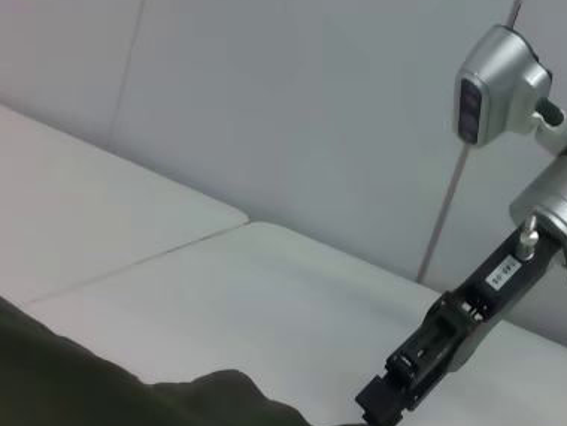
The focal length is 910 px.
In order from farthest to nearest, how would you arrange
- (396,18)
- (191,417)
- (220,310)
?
(396,18)
(220,310)
(191,417)

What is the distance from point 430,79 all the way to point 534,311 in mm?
231

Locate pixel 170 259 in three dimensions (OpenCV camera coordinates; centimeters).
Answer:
(-9.0, 3.7, 73.4)

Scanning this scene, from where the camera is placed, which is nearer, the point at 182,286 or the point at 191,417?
the point at 191,417

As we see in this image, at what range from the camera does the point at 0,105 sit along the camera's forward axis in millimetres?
1010

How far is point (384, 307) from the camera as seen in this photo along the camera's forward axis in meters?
0.767

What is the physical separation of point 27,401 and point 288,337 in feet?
0.719

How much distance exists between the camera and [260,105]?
35.31 inches

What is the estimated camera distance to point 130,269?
27.27 inches

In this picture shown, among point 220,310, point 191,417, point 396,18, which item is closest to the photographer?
point 191,417

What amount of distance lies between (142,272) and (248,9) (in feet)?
1.042

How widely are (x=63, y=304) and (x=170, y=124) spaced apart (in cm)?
36.5

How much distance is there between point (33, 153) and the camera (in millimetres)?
888

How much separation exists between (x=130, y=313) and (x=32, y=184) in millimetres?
237

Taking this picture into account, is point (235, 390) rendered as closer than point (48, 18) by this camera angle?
Yes

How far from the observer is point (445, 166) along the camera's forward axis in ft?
2.745

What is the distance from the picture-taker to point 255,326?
65.7cm

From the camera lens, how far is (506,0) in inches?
31.10

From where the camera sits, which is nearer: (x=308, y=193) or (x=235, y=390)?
(x=235, y=390)

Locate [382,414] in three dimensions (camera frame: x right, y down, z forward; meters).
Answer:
(0.057, 0.116, 0.527)

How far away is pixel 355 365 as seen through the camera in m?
0.644

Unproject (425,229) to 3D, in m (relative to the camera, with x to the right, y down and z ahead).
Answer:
(0.134, 0.016, 0.854)

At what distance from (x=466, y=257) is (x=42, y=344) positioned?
0.438m
